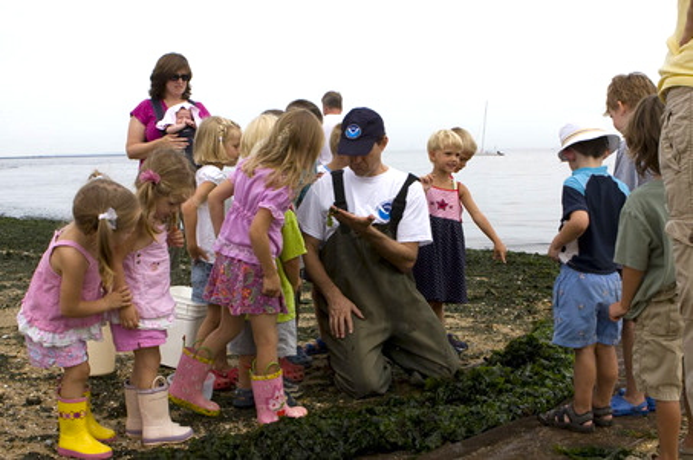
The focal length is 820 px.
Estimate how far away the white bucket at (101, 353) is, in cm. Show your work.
Edges: (104, 325), (108, 374)
Real size ≈ 31.2 cm
Size in pixels = √((108 − 104)² + (374 − 325)²) = 49 px
Depth = focal length × real size ÷ size in pixels = 820 × 31.2 ÷ 49 = 522.1 cm
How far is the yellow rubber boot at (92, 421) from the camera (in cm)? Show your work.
Edges: (84, 392), (113, 439)
Real size ≈ 27.8 cm
Size in pixels = √((113 − 84)² + (439 − 392)²) = 55 px
Depth = focal length × real size ÷ size in pixels = 820 × 27.8 ÷ 55 = 414.5 cm
